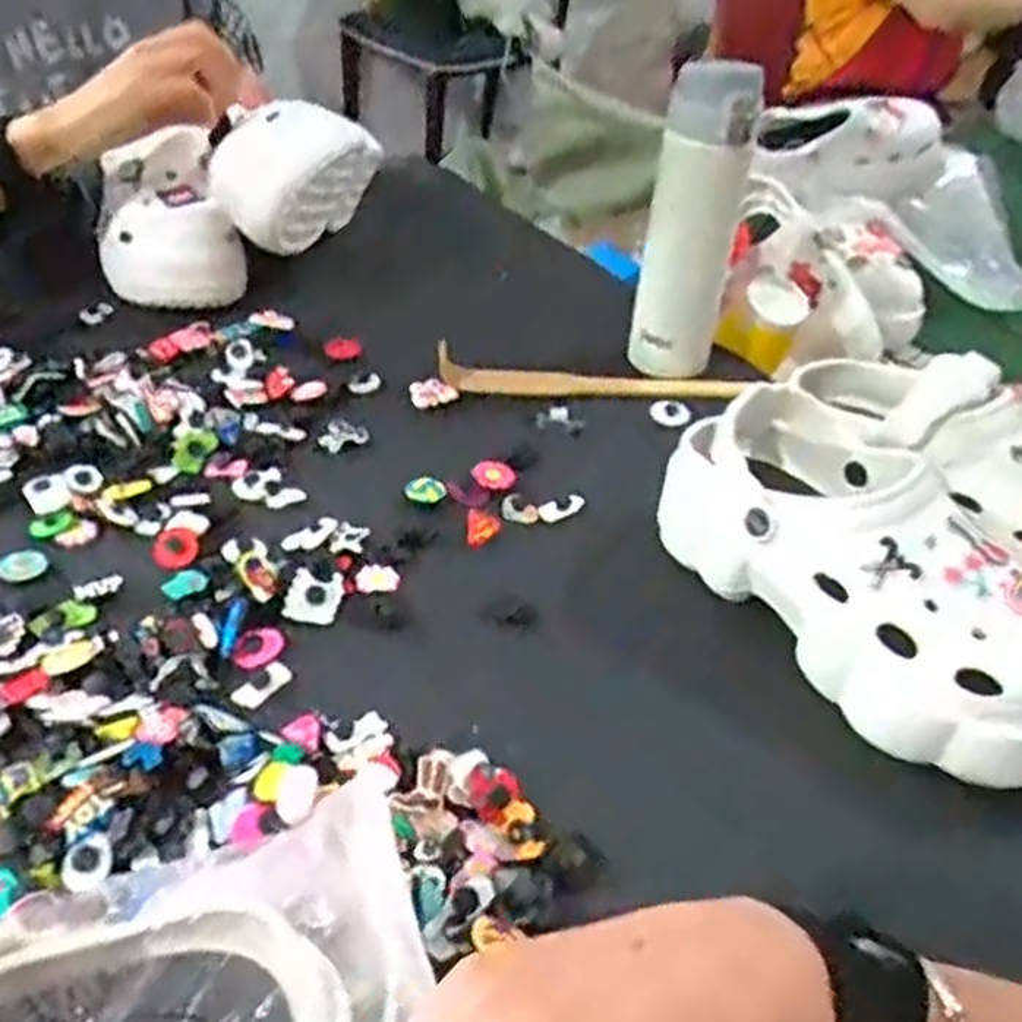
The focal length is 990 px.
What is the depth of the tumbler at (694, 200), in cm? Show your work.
Opposite edges: (724, 60), (662, 377)
Actual span ≈ 24.0 cm
Apparent span = √((724 - 662)² + (377 - 60)²) = 323 px
Distance = focal length × actual span / apparent span = 990 × 24.0 / 323 = 73.6 cm
